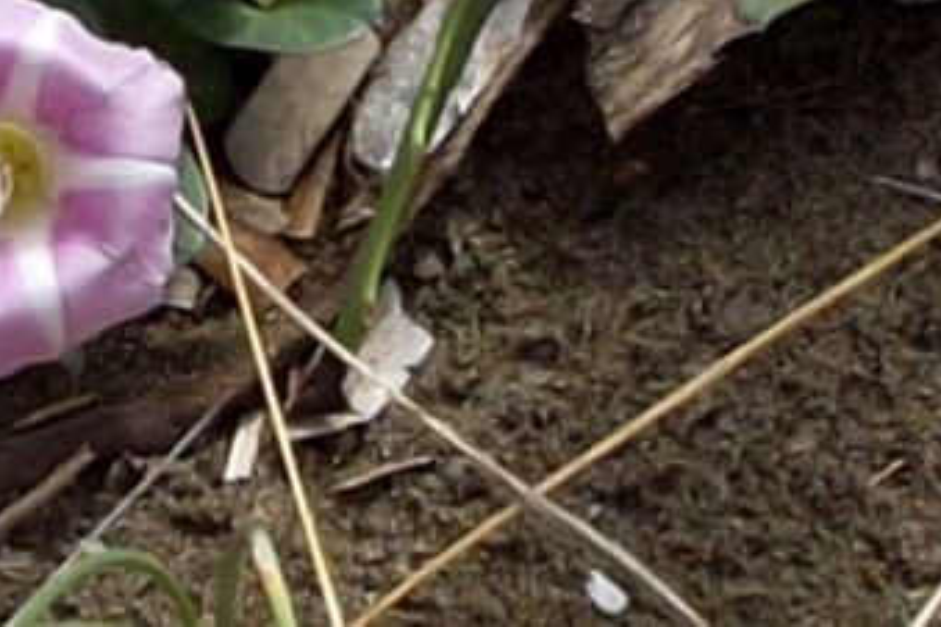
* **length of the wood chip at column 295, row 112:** 24 mm
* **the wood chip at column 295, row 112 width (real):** 10 mm
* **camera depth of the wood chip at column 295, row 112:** 565 mm
